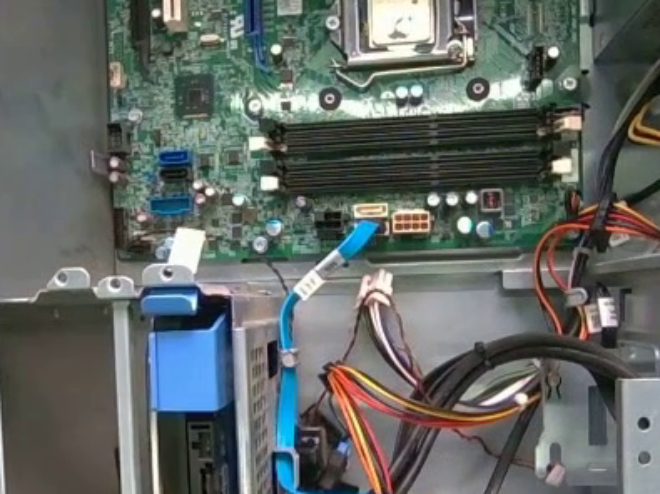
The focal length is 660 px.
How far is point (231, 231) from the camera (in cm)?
35.7
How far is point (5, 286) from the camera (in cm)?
26.6
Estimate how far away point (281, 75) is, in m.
0.348
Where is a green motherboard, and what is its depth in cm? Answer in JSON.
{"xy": [321, 72], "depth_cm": 34.7}
